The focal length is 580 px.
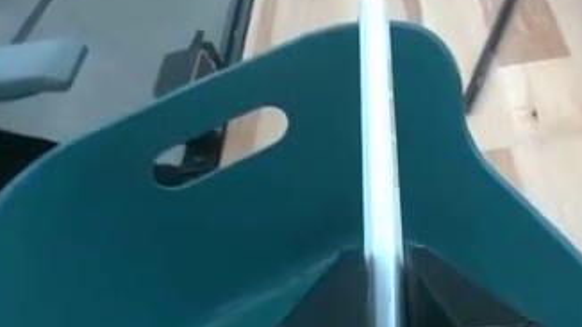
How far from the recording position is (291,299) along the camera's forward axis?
29.0 cm

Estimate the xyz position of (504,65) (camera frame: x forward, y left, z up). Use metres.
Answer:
(0.376, -0.142, 0.065)

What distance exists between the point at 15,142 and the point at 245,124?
0.465 meters

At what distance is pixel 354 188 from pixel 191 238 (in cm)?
8.0

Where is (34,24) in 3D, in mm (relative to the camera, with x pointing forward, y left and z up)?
(2765, 1179, 644)

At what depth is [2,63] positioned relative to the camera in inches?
32.40

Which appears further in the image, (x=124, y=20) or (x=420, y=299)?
(x=124, y=20)

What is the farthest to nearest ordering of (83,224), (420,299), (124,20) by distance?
(124,20) > (83,224) > (420,299)

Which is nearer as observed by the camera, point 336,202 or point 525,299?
point 525,299

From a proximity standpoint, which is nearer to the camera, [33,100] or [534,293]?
[534,293]

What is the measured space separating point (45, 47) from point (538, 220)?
0.780m

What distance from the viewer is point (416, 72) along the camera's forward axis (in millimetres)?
230

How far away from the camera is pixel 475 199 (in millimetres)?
233

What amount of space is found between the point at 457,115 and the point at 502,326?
0.164m

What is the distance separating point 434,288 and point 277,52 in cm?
16.4

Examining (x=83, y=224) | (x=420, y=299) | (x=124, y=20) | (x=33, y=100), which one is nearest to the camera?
(x=420, y=299)

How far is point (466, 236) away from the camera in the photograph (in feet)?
0.825

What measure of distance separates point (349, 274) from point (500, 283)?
16.9 cm

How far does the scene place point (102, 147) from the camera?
0.760 ft

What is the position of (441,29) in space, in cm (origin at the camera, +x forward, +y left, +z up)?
(42.1, -11.2, 9.9)

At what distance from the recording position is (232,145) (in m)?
0.389

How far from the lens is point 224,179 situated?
0.849 feet

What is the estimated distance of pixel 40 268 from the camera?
8.66 inches
